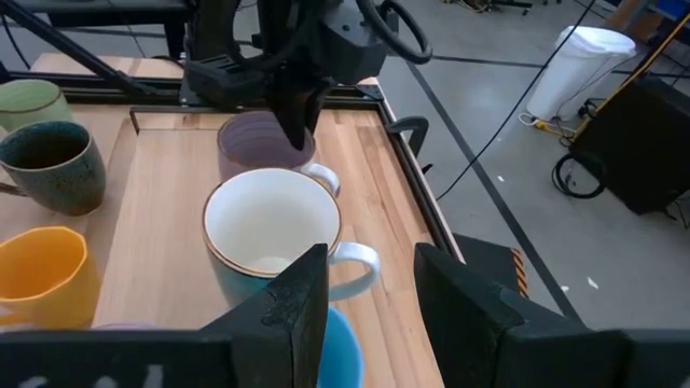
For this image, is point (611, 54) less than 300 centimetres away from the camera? yes
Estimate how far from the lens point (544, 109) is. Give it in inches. About 98.5 inches from the camera.
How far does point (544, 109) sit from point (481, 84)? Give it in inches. About 20.3 inches apart.
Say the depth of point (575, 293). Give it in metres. Roughly 1.584 metres from the viewpoint.
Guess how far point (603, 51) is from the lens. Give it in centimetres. Roughly 213.9 centimetres from the viewpoint.
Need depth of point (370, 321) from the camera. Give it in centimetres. Looks like 48.0 centimetres.
